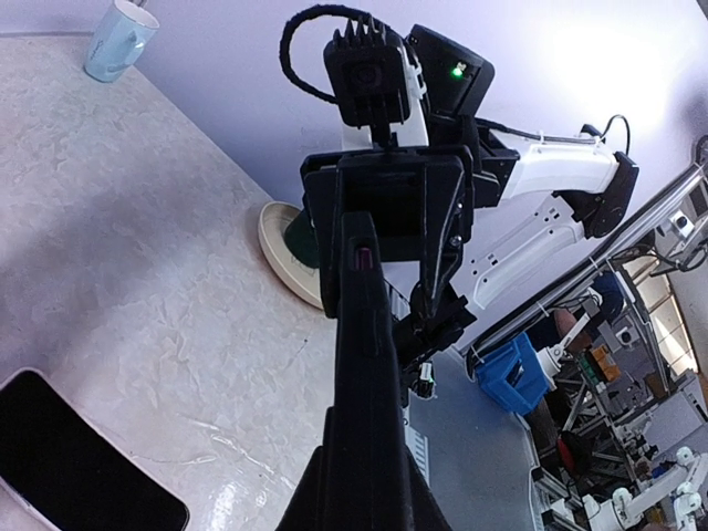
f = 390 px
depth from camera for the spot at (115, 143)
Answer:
15.9 inches
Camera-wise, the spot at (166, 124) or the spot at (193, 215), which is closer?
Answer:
the spot at (193, 215)
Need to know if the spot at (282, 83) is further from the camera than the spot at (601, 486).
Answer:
nope
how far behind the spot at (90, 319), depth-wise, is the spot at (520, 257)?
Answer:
11.0 inches
